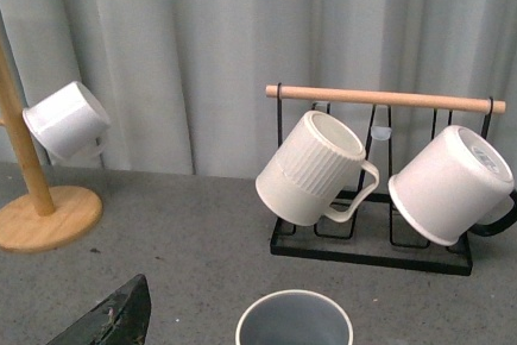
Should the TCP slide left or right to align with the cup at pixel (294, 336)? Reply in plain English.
Should be left.
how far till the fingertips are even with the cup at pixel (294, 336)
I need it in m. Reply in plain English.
Around 0.195 m forward.
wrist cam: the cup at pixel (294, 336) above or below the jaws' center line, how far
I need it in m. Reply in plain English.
0.233 m down.
